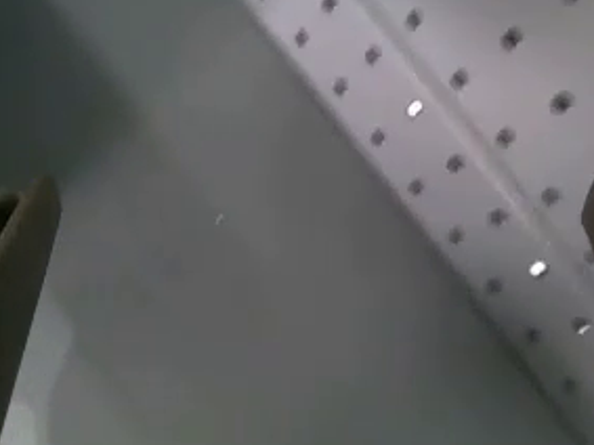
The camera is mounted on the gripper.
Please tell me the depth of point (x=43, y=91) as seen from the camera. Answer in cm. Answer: 25.3
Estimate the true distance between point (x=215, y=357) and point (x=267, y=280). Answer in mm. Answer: 37
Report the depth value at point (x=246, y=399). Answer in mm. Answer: 248
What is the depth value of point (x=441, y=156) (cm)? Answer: 26.6
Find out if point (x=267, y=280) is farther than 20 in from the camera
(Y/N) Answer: N
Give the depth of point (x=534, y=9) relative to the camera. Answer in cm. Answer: 20.9
